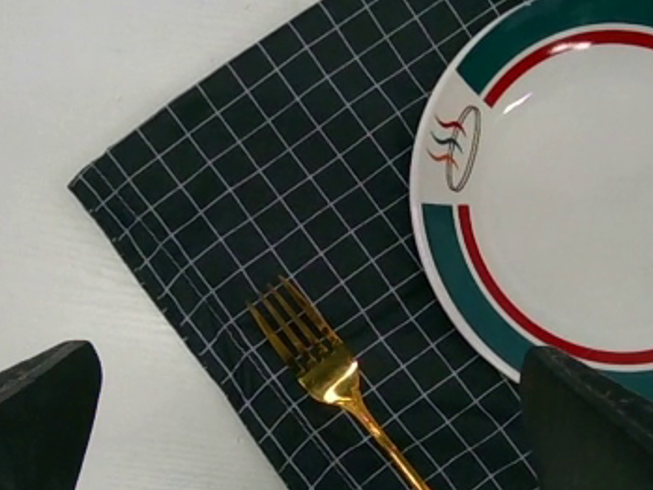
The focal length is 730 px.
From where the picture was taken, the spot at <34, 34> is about 14.0 in away.
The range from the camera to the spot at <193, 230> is 13.3 in.
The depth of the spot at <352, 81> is 13.6 in.
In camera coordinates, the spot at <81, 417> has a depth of 5.5 in.
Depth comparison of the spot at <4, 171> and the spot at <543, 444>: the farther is the spot at <4, 171>.
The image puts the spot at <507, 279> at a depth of 13.3 in.
